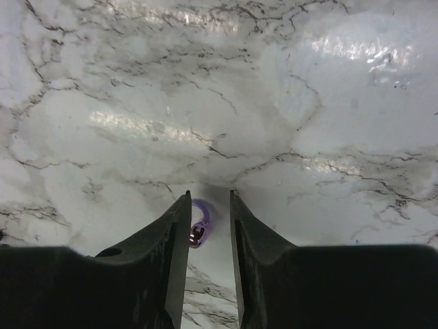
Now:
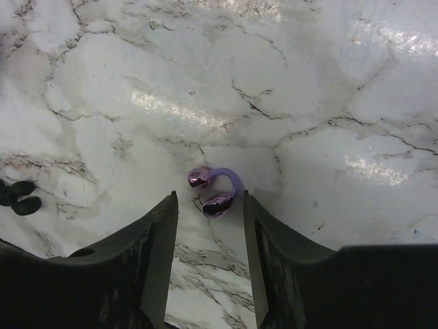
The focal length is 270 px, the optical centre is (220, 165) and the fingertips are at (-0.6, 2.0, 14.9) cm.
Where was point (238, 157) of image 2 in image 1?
[203, 192]
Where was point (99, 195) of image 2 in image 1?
[73, 236]
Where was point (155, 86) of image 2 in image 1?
[120, 134]
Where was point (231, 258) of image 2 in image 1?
[206, 282]
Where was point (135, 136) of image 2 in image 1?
[104, 179]
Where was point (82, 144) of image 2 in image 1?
[52, 191]
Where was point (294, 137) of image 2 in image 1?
[249, 172]
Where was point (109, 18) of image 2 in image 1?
[71, 77]
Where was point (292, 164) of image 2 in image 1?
[250, 195]
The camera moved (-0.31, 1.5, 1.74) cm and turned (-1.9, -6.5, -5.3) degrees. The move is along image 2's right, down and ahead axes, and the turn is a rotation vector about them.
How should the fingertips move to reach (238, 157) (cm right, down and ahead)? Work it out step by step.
In image 1: (203, 192)
Lens distortion: small
With the camera's turn undone = (203, 192) rotated by (1.9, 6.5, 5.3) degrees = (232, 183)
Disparity in y = 183 - 157 = 26 px
Pixels from centre = 183 - 165 = 18 px
Depth = (focal length * move down - pixels from centre * move ahead) / disparity = (270 * 1.5 - 18 * 1.74) / 26 = (405 - 31.32) / 26 = 373.68 / 26 = 14.4 cm
Right of the camera = (x - centre x) * depth / focal length = (238 - 220) * 14.4 / 270 = 1.0 cm
Down from the camera = (y - centre y) * depth / focal length = (157 - 165) * 14.4 / 270 = -0.4 cm
From the fingertips = (right, down, depth) - fingertips = (1.0, -0.4, 14.4) - (-0.6, 2.0, 14.9) = (1.6, -2.4, -0.5) cm
Between the fingers? no
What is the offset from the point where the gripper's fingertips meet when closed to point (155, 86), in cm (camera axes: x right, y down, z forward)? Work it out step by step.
In image 1: (120, 134)
Lens distortion: small
With the camera's turn undone = (120, 134) rotated by (1.9, 6.5, 5.3) degrees = (157, 119)
Disparity in y = 119 - 86 = 33 px
Pixels from centre = 119 - 165 = -46 px
Depth = (focal length * move down - pixels from centre * move ahead) / disparity = (270 * 1.5 - (-46) * 1.74) / 33 = (405 - (-80.04)) / 33 = 485.04 / 33 = 14.7 cm
Right of the camera = (x - centre x) * depth / focal length = (155 - 220) * 14.7 / 270 = -3.5 cm
Down from the camera = (y - centre y) * depth / focal length = (86 - 165) * 14.7 / 270 = -4.3 cm
From the fingertips = (right, down, depth) - fingertips = (-3.5, -4.3, 14.7) - (-0.6, 2.0, 14.9) = (-2.9, -6.3, -0.2) cm
Between the fingers? no
